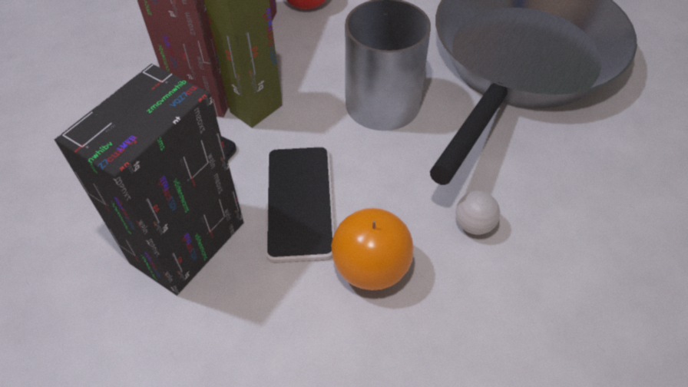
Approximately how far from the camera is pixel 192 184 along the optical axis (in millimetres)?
482

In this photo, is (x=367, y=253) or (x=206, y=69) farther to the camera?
(x=206, y=69)

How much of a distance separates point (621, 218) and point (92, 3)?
0.733 m

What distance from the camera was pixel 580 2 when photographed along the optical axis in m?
0.763

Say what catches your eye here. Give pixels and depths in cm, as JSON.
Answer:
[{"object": "pan", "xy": [528, 57], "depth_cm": 73.3}, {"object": "mug", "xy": [382, 73], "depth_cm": 59.7}, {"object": "phone", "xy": [299, 205], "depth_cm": 59.4}, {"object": "ball", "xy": [477, 213], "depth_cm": 55.1}]

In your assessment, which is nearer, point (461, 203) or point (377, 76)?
point (461, 203)

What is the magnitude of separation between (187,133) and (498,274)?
1.030ft

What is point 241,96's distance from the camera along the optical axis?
636 millimetres

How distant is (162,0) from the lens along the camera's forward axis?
56.1 cm

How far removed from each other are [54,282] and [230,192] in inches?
7.49

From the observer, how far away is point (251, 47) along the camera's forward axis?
59.3 cm

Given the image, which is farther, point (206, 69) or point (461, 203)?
point (206, 69)

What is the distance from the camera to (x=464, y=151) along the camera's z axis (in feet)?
1.841

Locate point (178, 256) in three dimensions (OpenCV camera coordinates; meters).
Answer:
(-0.146, 0.055, 0.514)

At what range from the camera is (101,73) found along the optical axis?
0.727 meters

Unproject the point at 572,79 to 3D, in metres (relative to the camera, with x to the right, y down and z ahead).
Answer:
(0.279, -0.139, 0.709)

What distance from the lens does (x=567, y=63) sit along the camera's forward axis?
2.385 ft

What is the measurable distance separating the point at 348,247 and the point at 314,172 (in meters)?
0.140
